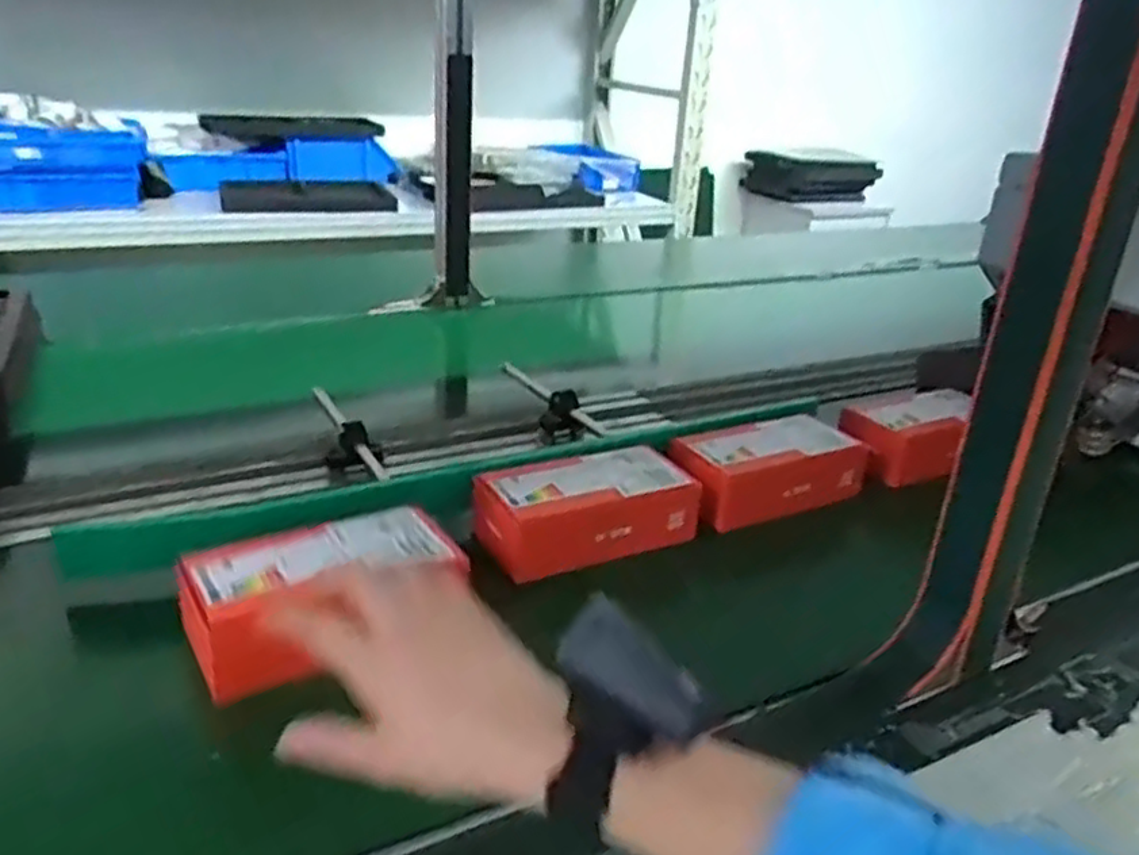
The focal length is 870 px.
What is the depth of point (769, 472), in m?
0.825
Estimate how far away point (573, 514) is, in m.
0.731
